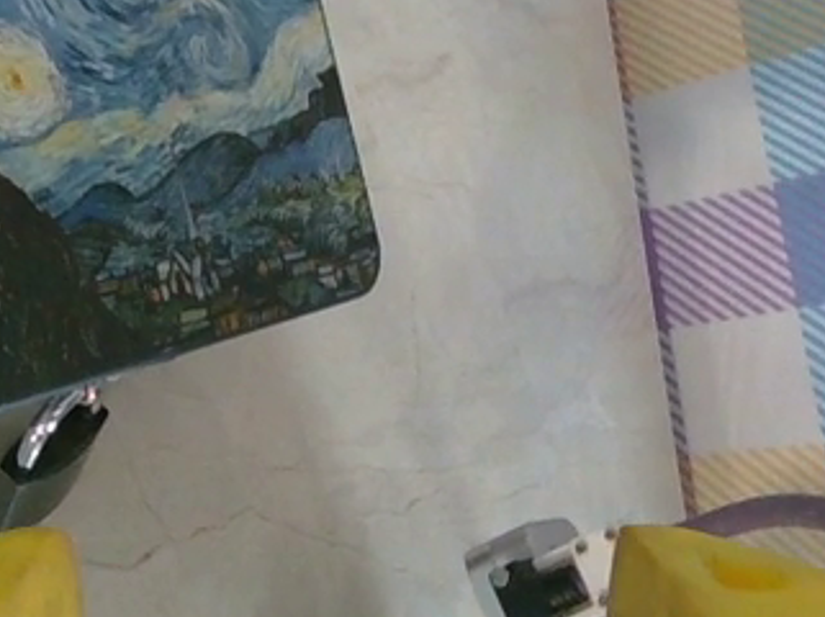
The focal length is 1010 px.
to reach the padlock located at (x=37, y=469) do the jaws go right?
no

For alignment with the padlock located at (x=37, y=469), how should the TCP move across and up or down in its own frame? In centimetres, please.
left: 6.9 and down: 8.4

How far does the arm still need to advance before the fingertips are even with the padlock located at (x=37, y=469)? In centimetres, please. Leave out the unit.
11.3

